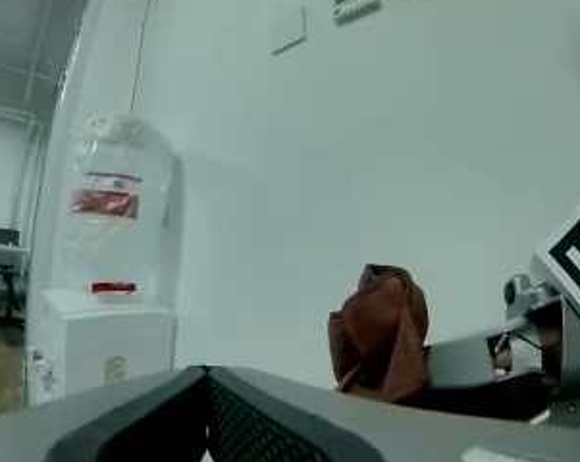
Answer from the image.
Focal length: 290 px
3D distance between pixel (x=392, y=33) and pixel (x=307, y=104): 18.7 cm
pixel (x=307, y=104) depth estimate: 51.9 cm
pixel (x=18, y=395) depth from viewpoint: 108.0 cm
estimated depth of pixel (x=228, y=445): 8.6 cm
camera-nearest of pixel (x=419, y=104) and pixel (x=322, y=149): Pixel (x=419, y=104)
pixel (x=139, y=149) observed depth: 61.8 cm
viewer distance to pixel (x=392, y=33): 42.7 cm
